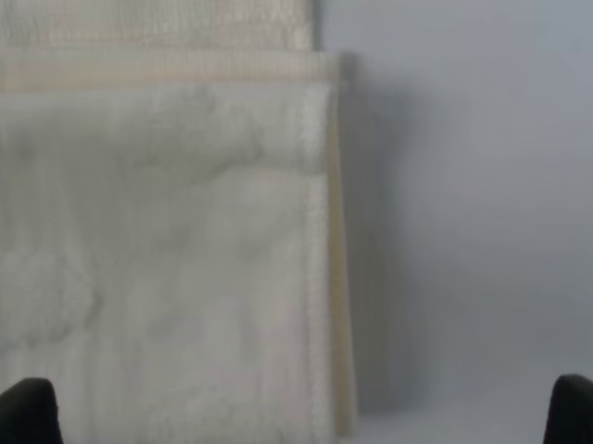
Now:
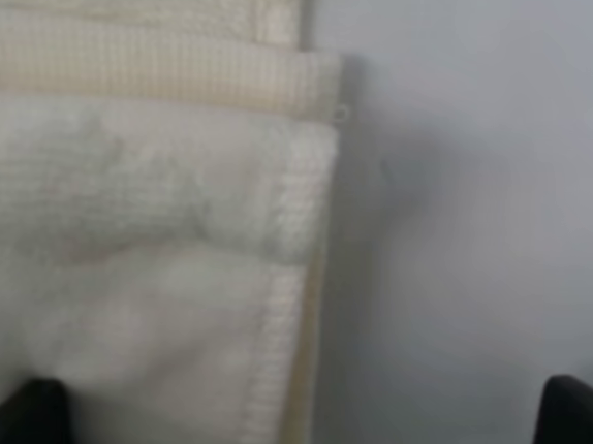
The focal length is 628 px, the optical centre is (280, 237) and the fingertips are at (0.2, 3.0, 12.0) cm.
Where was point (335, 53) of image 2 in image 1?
[336, 50]
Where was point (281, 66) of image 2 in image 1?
[302, 60]
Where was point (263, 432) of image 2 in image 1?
[318, 292]
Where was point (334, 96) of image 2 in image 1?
[337, 75]
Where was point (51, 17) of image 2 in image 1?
[174, 50]
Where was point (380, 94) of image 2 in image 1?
[371, 72]
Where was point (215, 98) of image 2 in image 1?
[264, 79]
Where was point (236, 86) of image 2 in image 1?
[276, 73]
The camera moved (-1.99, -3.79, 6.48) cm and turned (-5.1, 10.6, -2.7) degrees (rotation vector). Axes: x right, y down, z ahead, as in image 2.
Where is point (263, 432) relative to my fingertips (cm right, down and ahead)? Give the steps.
Match in image 1: (318, 292)
Lens distortion: small
Without the rotation = (318, 292) rotated by (5.1, -10.6, 2.7) degrees = (200, 235)
Parallax in y = 235 − 432 = -197 px
Pixels from centre = 235 − 237 = -2 px
Depth = (focal length × move down − pixels from centre × move ahead) ÷ parallax = (628 × (-3.79) − (-2) × 6.48) ÷ (-197) = (-2380.12 − (-12.96)) ÷ (-197) = -2367.16 ÷ (-197) = 12.0 cm
Right of the camera = (x − centre x) × depth ÷ focal length = (263 − 280) × 12.0 ÷ 628 = -0.3 cm
Down from the camera = (y − centre y) × depth ÷ focal length = (432 − 237) × 12.0 ÷ 628 = 3.7 cm
Offset = (right, down, depth) − fingertips = (-0.3, 3.7, 12.0) − (0.2, 3.0, 12.0) = (-0.5, 0.7, 0.0) cm
Between the fingers? yes
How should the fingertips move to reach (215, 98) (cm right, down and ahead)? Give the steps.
Match in image 1: (264, 79)
Lens distortion: small
Without the rotation = (264, 79) rotated by (5.1, -10.6, 2.7) degrees = (153, 10)
Parallax in y = 10 − 98 = -88 px
Pixels from centre = 10 − 237 = -227 px
Depth = (focal length × move down − pixels from centre × move ahead) ÷ parallax = (628 × (-3.79) − (-227) × 6.48) ÷ (-88) = (-2380.12 − (-1470.96)) ÷ (-88) = -909.16 ÷ (-88) = 10.3 cm
Right of the camera = (x − centre x) × depth ÷ focal length = (215 − 280) × 10.3 ÷ 628 = -1.1 cm
Down from the camera = (y − centre y) × depth ÷ focal length = (98 − 237) × 10.3 ÷ 628 = -2.3 cm
Offset = (right, down, depth) − fingertips = (-1.1, -2.3, 10.3) − (0.2, 3.0, 12.0) = (-1.3, -5.3, -1.7) cm
Between the fingers? no
